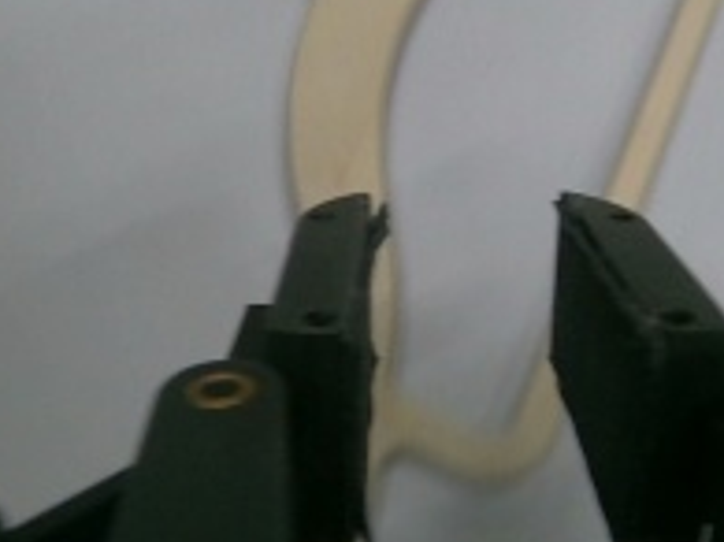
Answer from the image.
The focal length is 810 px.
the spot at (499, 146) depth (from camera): 6 inches
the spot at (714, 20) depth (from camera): 6 inches
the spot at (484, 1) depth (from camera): 6 inches
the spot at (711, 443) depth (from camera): 3 inches
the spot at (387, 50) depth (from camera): 6 inches
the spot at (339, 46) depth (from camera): 6 inches
